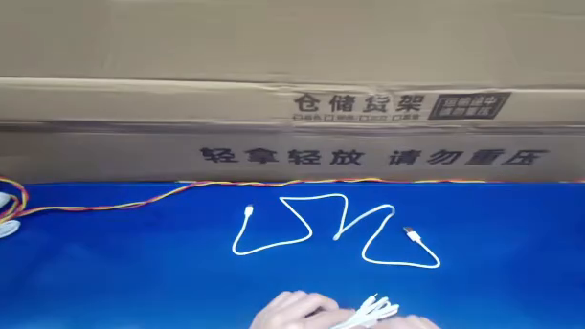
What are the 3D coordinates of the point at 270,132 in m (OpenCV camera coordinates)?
(-0.025, -0.053, 0.396)

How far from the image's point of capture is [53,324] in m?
0.35

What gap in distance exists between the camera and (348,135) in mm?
390

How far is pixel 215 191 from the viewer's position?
499 mm

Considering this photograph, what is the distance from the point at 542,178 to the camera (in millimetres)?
458

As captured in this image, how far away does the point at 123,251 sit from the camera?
41.4 centimetres

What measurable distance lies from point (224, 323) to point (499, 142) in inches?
18.20

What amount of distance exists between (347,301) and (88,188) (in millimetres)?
469

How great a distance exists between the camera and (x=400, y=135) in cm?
38.5

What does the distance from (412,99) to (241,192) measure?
30.7 cm

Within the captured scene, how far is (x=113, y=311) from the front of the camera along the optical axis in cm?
35.4

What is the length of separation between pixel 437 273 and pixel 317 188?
233 mm

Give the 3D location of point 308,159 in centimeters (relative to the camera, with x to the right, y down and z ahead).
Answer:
(2.7, -0.8, 44.4)

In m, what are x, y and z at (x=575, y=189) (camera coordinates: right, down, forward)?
(0.469, 0.054, 0.452)

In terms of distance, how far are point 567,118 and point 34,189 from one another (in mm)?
786

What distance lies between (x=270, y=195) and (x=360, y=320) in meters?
0.26

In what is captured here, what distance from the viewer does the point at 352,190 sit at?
1.561ft

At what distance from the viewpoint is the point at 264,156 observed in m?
0.45
